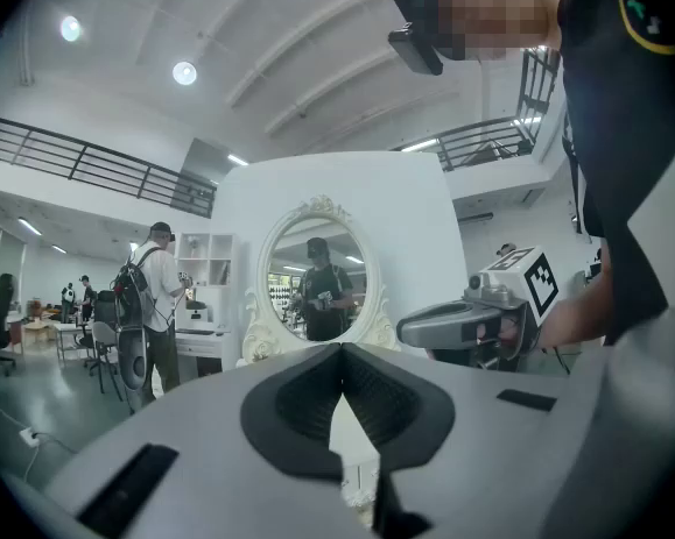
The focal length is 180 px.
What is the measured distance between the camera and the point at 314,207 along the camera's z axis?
34.37 inches

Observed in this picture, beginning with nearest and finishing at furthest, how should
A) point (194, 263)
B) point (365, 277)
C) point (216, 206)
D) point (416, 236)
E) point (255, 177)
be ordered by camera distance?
point (365, 277), point (416, 236), point (194, 263), point (255, 177), point (216, 206)

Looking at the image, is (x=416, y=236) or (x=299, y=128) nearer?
(x=416, y=236)

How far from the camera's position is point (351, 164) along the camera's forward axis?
151.5 cm

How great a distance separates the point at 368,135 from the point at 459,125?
2.452 m

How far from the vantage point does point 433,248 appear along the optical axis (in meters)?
1.069

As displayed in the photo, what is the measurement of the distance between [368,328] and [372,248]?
42.6 centimetres

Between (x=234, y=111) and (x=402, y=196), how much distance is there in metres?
5.157

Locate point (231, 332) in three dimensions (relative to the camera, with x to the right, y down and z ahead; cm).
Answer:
(-130.7, 79.4, 192.5)

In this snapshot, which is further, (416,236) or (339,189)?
(339,189)

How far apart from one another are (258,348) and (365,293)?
23.77 inches

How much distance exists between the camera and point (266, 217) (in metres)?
2.186

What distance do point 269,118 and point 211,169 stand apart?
7.409 ft

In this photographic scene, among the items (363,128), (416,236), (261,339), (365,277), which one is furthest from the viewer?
(363,128)

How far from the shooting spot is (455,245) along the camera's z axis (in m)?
1.002

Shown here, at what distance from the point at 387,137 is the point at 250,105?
3.828 m

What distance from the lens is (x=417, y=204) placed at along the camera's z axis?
115.4 centimetres

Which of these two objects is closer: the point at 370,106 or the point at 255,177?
the point at 255,177

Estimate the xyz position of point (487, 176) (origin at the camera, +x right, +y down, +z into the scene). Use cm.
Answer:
(254.4, -153.7, 219.5)

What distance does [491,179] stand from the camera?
7.105 ft

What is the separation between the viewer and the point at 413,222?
3.793ft

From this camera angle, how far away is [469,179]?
2372mm

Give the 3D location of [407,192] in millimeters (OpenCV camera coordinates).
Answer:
(529, -576, 1202)
